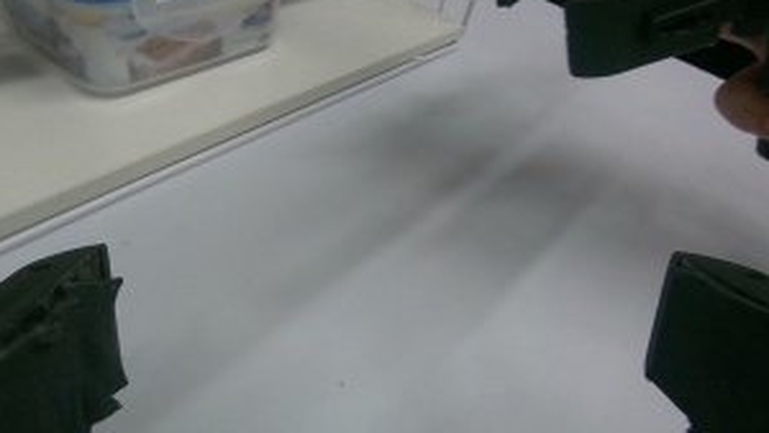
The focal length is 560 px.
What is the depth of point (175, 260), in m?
0.205
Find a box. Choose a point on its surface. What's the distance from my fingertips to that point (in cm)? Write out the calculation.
Where the fingertips would meet: pixel (378, 288), depth: about 11.4 cm
Box: pixel (137, 14), depth: about 21.8 cm
Forward = object depth - fingertip depth = 21.8 - 11.4 = 10.4 cm
Right of the fingertips: about -8.6 cm
Down from the fingertips: about -10.1 cm
Distance = sqrt(forward^2 + right^2 + down^2) = sqrt(10.4^2 + (-8.6)^2 + (-10.1)^2) = 16.9 cm
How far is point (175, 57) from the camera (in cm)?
25.1
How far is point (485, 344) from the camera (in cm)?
20.4
